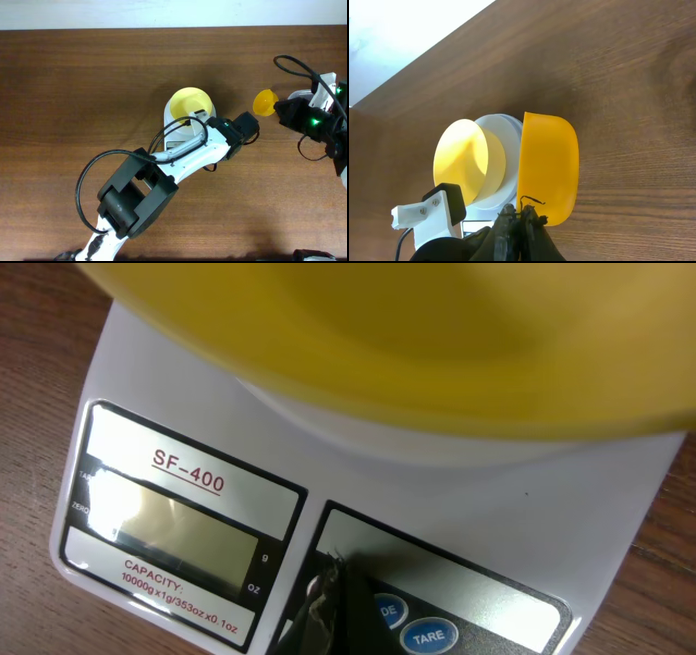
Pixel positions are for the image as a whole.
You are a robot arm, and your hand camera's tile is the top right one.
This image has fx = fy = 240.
### Distance, the spot at pixel (601, 114) to the bright yellow plastic scoop @ (548, 166)? A rough figure will do.
roughly 21 cm

### From this vantage point, how far off is the bright yellow plastic scoop @ (548, 166)? A rough figure will do.
roughly 11 cm

### Where along the depth axis is the spot at pixel (488, 202), counting from the camera? A rough figure will do.
roughly 33 cm

### Relative to the spot at pixel (601, 114), how far back does the spot at pixel (476, 74) sit? A rough figure will do.
roughly 17 cm

### Which one is deeper in the image, the spot at pixel (595, 168) or the spot at pixel (463, 103)?
the spot at pixel (463, 103)

### For this image, is the spot at pixel (638, 174) less than 37 cm away from the camera? Reply YES or NO.
YES

### Please estimate how far the spot at pixel (638, 174) lies from the spot at pixel (616, 81). A rough figure will do.
roughly 12 cm

